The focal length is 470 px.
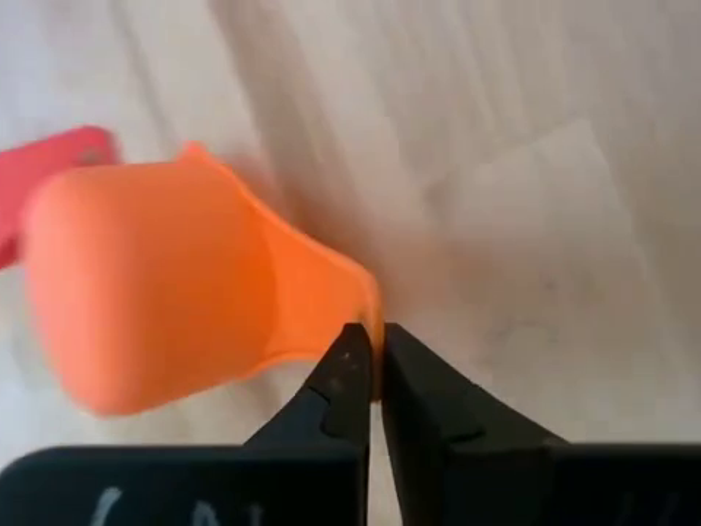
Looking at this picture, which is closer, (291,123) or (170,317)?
(170,317)

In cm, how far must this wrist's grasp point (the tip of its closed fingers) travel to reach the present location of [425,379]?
3.3

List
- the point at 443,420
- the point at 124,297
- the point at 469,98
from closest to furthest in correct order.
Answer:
the point at 443,420 < the point at 124,297 < the point at 469,98

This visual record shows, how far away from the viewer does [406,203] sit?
158mm

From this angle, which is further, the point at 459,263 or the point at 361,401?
the point at 459,263

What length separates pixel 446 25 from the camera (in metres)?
0.145

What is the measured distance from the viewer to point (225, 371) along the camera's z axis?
0.141 m

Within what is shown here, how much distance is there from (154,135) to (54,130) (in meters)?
0.078

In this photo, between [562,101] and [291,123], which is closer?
[562,101]

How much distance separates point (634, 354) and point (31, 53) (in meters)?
0.305

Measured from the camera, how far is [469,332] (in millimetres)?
154

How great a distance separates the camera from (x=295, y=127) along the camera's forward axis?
174 millimetres

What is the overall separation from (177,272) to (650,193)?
0.127 meters

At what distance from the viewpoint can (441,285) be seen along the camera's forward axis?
0.156 meters

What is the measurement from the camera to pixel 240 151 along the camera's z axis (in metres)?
0.188

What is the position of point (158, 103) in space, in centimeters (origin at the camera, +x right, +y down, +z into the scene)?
(-8.5, -7.1, 20.5)

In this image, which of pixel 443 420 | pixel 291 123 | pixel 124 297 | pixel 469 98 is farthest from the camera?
pixel 291 123

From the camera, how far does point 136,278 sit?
120mm

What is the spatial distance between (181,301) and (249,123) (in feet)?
0.287

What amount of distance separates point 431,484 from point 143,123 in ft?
0.665

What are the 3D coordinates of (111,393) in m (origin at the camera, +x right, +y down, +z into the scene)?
(-0.064, 0.035, 0.123)

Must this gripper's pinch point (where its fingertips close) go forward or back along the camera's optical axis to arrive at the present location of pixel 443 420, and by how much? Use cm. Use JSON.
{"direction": "back", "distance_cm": 4.5}

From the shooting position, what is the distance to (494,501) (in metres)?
0.048

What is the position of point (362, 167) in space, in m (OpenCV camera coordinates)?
(0.004, -0.033, 0.164)

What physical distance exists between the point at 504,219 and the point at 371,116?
5.6 centimetres

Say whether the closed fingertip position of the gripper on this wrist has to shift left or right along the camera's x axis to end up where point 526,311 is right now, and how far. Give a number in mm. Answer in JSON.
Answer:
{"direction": "right", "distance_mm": 47}

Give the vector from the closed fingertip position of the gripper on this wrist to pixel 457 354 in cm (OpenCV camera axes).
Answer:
(2.9, 1.0, 4.7)
